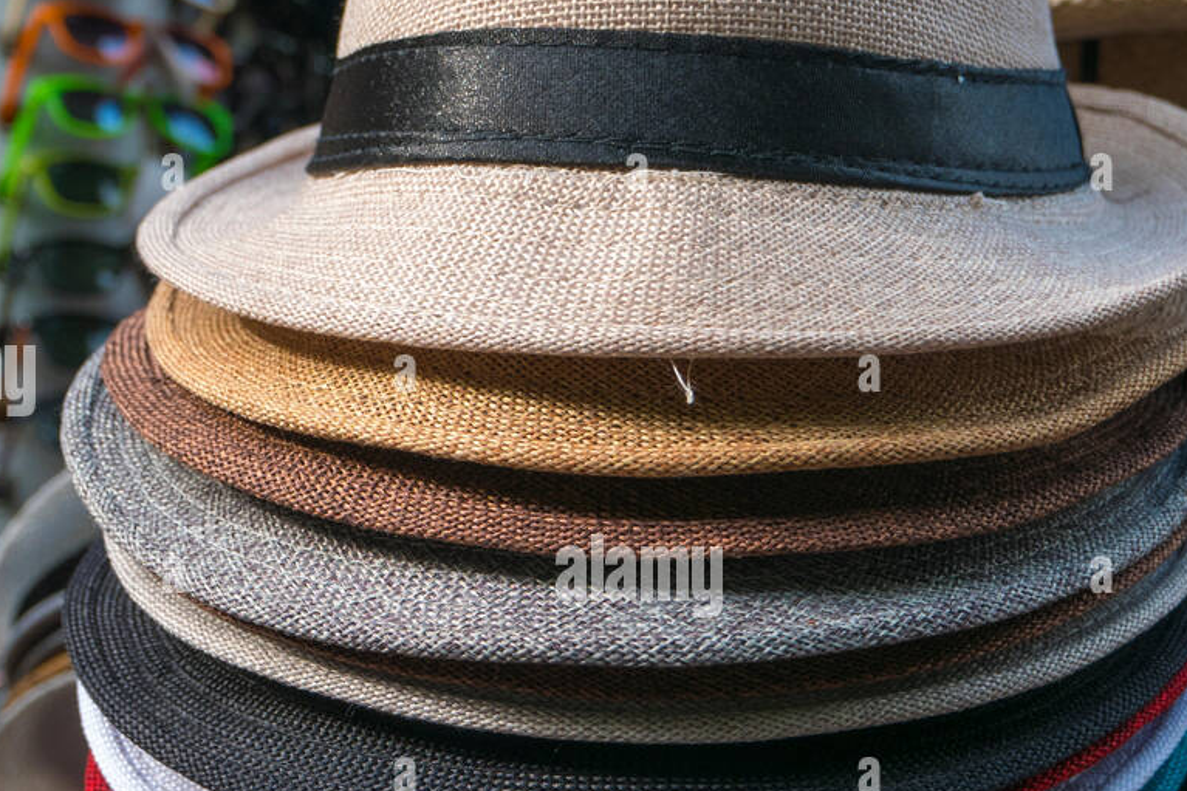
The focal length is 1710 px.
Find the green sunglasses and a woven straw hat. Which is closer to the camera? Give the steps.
Green sunglasses: pixel (119, 119), depth: about 101.3 cm
Woven straw hat: pixel (571, 626), depth: about 38.0 cm
Depths: 38.0 < 101.3
Closer to the camera: woven straw hat
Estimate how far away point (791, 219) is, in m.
0.414
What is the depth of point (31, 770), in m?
0.814
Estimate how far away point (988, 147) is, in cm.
45.6
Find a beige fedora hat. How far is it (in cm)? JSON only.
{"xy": [700, 23], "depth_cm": 41.7}
